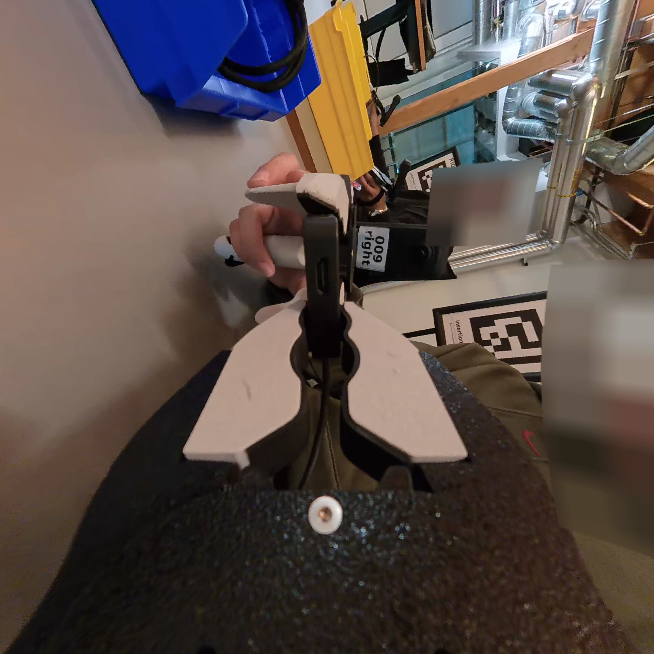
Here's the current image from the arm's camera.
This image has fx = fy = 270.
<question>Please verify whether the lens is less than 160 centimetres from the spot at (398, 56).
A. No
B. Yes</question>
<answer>A. No</answer>
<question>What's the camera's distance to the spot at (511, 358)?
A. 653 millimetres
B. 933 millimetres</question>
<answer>A. 653 millimetres</answer>
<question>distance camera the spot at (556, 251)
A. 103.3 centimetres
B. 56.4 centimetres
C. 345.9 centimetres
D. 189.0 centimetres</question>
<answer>C. 345.9 centimetres</answer>
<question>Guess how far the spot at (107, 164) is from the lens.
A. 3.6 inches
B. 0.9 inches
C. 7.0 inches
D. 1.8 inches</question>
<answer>C. 7.0 inches</answer>
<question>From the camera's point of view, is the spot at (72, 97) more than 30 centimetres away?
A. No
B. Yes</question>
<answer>A. No</answer>
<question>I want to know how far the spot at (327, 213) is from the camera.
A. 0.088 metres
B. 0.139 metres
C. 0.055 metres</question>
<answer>B. 0.139 metres</answer>
